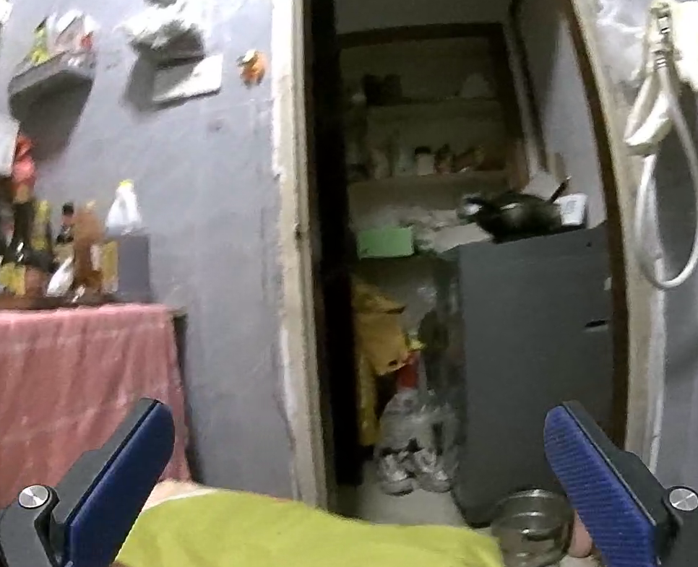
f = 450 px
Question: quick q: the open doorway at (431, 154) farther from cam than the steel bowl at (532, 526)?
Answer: yes

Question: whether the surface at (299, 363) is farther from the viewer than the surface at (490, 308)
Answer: no

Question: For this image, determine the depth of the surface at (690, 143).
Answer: about 58.1 cm

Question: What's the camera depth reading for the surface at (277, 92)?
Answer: about 85.1 cm

